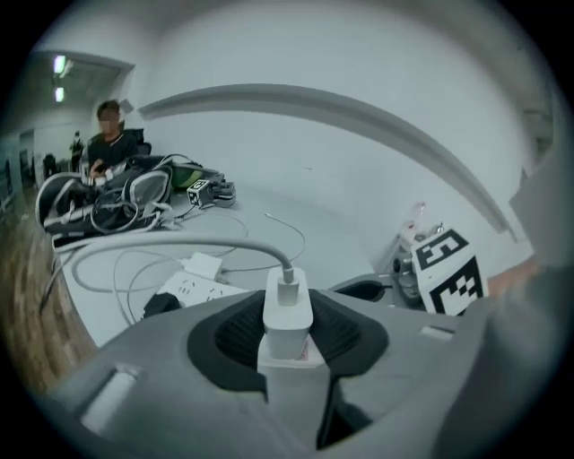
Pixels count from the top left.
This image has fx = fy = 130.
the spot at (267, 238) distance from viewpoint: 38.8cm
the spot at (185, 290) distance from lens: 14.3cm
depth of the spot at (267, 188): 105.6cm
